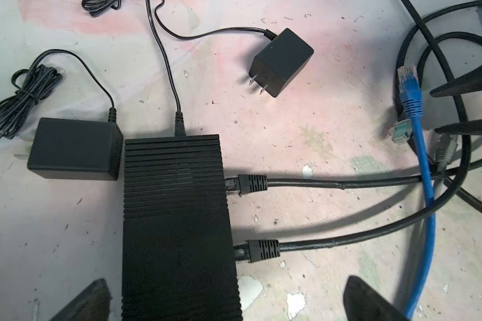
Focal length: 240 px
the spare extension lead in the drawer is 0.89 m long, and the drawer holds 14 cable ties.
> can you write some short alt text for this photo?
black electronics box, power adapters and network cables on a worn, paint-marked surface.
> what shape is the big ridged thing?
it's a rectangular box.
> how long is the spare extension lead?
the spare extension lead is 0.89 m long.
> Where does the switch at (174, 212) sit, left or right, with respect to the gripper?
left
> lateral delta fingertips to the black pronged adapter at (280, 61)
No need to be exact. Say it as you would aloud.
right fifty-two millimetres
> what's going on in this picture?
a ridged black box with cables plugged into it sits on a stained, pale surface, with two black power adapters and a blue network cable nearby.
